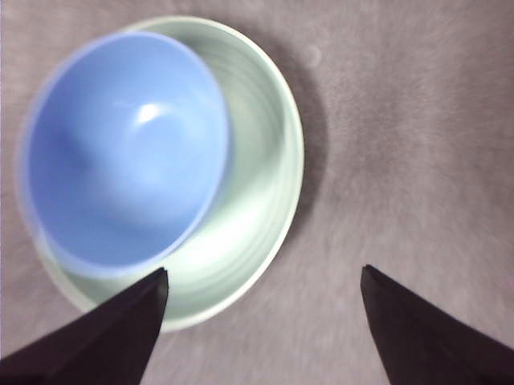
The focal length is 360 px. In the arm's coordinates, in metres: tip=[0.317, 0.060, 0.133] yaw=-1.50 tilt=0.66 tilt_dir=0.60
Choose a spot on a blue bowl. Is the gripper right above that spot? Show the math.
Blue bowl: at (125, 150)
Spot straight below the gripper: (326, 271)
Gap right in the picture: about -0.146 m
Gap up in the picture: about 0.086 m
Picture right, in the arm's axes = (cos(yaw), sin(yaw)) = (cos(-1.50), sin(-1.50)) = (0.071, -0.997)
Picture up, in the arm's axes = (-sin(yaw), cos(yaw)) = (0.997, 0.071)
Move = gap right * picture right + gap up * picture up = -0.146 * (0.071, -0.997) + 0.086 * (0.997, 0.071) = (0.075, 0.152) m
Goal = tip + move = (0.317, 0.060) + (0.075, 0.152) = (0.392, 0.212) m
Distance to move = sqrt(0.075^2 + 0.152^2) = 0.169 m
Lined up (within 0.02 m)? 0.169 >= 0.02, so no
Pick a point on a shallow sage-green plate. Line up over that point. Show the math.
Shallow sage-green plate: at (227, 254)
Spot straight below the gripper: (326, 271)
Gap right in the picture: about -0.064 m
Gap up in the picture: about 0.010 m
Picture right, in the arm's axes = (cos(yaw), sin(yaw)) = (cos(-1.50), sin(-1.50)) = (0.071, -0.997)
Picture up, in the arm's axes = (-sin(yaw), cos(yaw)) = (0.997, 0.071)
Move = gap right * picture right + gap up * picture up = -0.064 * (0.071, -0.997) + 0.010 * (0.997, 0.071) = (0.005, 0.065) m
Goal = tip + move = (0.317, 0.060) + (0.005, 0.065) = (0.322, 0.125) m
Distance to move = sqrt(0.005^2 + 0.065^2) = 0.065 m
Lined up before the move (within 0.02 m)? 0.065 >= 0.02, so no
